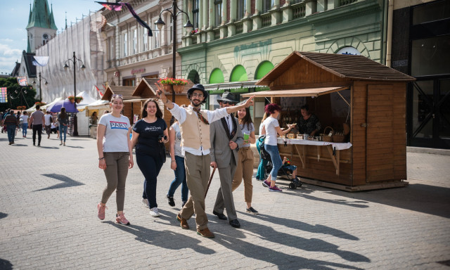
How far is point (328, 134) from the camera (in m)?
9.180
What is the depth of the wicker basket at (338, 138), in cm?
891.4
